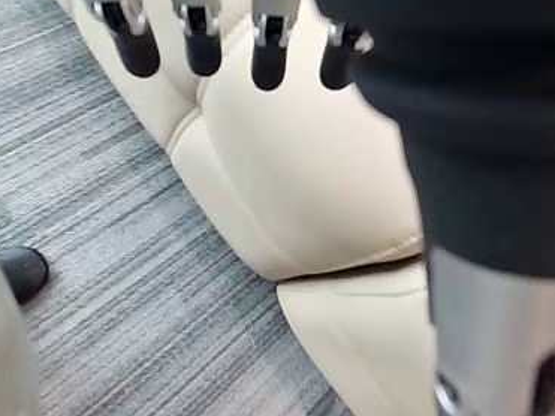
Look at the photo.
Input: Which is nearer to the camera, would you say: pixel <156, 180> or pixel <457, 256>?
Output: Pixel <457, 256> is nearer the lens.
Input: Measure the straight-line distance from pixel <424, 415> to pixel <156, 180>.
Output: I get 40.7 cm.
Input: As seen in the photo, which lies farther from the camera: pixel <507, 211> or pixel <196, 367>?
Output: Pixel <196, 367> is further.
